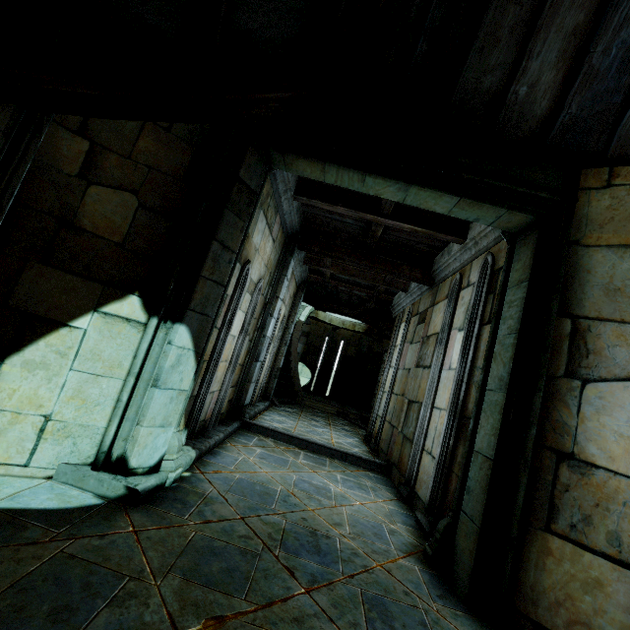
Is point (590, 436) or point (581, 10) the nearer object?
point (581, 10)

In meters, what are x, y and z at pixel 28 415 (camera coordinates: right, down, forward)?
(-2.35, 0.83, 2.58)

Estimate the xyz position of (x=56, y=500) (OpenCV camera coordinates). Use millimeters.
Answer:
(-1974, 1417, 2406)

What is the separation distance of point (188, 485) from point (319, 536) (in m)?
1.41

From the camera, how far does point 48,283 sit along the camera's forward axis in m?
2.64

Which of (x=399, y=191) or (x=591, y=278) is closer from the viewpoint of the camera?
(x=591, y=278)

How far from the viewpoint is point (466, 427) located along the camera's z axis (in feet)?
12.1

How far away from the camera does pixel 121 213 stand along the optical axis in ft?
9.48

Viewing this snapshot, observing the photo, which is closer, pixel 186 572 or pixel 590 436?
pixel 186 572

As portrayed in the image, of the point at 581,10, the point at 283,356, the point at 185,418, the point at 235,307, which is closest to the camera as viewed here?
the point at 581,10

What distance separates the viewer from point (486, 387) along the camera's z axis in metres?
3.28

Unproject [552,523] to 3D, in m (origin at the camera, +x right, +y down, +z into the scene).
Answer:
(1.89, 1.66, 2.51)

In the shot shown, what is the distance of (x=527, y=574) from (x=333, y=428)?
6840 millimetres

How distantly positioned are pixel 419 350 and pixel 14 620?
6.04 metres

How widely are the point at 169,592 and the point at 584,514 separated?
301 centimetres

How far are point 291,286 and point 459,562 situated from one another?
278 inches

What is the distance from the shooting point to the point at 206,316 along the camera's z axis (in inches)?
125

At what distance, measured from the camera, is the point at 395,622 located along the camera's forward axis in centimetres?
221

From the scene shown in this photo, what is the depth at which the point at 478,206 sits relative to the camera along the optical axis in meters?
3.29

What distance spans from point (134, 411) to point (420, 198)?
11.7 feet

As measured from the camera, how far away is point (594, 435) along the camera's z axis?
2539 mm

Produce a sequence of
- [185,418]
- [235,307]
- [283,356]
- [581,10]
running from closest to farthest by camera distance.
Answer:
[581,10]
[185,418]
[235,307]
[283,356]

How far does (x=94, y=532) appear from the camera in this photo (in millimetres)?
2199
